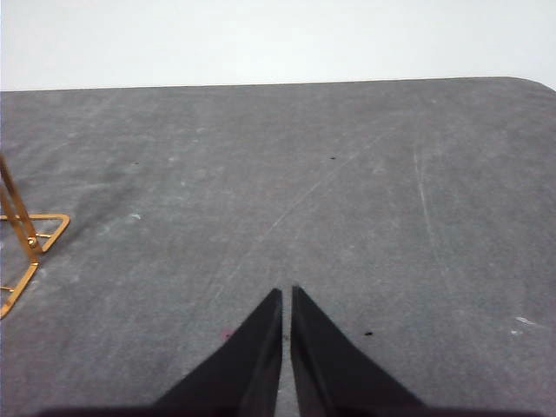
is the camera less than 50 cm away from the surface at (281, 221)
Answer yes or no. yes
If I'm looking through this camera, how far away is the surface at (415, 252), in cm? 31.1
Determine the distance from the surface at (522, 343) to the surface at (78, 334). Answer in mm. 278
